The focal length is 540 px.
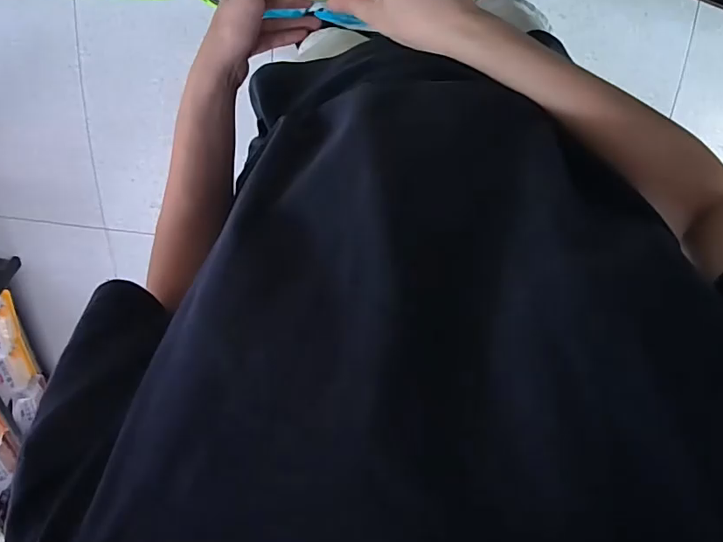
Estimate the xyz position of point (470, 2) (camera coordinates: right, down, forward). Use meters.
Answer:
(0.082, -0.198, 0.357)

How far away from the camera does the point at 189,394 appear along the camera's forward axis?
0.234 metres

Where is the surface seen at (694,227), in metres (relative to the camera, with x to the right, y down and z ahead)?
(0.234, -0.023, 0.324)

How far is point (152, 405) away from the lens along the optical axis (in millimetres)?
236

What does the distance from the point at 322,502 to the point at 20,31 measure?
5.904 feet

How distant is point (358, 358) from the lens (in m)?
0.226

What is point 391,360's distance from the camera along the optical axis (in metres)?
0.222

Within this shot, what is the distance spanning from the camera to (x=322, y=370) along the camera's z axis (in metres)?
0.226

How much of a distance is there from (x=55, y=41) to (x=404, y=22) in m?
1.477

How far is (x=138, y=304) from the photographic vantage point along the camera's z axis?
356 mm

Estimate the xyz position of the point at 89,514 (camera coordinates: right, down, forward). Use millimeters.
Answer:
(-121, 114, 201)

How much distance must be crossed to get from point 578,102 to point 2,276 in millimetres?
2243

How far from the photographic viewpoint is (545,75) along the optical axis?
0.346 m

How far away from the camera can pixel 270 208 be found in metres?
0.309

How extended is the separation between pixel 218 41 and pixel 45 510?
363 millimetres

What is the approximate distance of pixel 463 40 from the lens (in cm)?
35.7
